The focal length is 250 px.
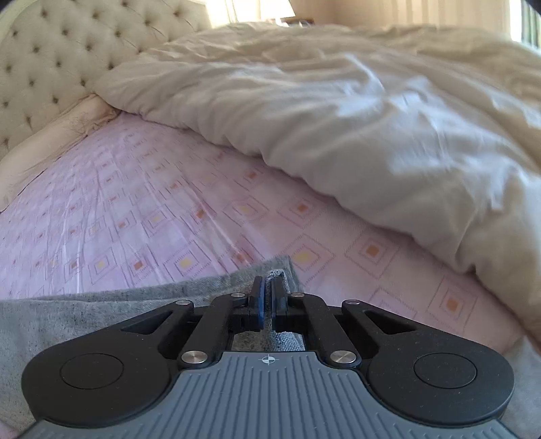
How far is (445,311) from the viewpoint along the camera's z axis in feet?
0.460

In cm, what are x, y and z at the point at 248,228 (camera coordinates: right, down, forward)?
(-1.9, 0.1, 22.5)

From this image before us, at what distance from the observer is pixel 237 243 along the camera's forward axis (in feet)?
0.704

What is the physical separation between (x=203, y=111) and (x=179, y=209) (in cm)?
16.1

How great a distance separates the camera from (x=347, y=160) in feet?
0.617

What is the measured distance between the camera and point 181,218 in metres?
0.247

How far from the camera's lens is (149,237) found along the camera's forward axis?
0.771ft

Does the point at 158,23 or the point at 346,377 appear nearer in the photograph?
the point at 346,377

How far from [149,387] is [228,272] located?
15.2 centimetres

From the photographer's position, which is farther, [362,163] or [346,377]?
[362,163]

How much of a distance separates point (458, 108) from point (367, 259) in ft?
0.649

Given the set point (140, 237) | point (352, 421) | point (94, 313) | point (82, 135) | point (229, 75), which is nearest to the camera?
point (352, 421)

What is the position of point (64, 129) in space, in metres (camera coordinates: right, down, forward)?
(-0.678, -0.321, 0.584)

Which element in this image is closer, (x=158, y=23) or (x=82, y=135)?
(x=82, y=135)

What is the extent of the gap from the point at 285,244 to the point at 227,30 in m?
0.942

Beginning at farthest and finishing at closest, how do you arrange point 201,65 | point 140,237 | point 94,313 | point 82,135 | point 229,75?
point 82,135 > point 201,65 > point 229,75 > point 140,237 > point 94,313

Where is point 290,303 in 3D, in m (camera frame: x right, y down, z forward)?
(0.008, 0.031, 0.099)

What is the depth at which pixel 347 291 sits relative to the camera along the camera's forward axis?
0.559 feet

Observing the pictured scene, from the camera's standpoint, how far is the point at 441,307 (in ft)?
0.471

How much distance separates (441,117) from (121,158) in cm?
48.0

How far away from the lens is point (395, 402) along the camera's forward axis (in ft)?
0.127

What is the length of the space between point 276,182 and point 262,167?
0.106ft

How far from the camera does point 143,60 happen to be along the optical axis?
638 mm
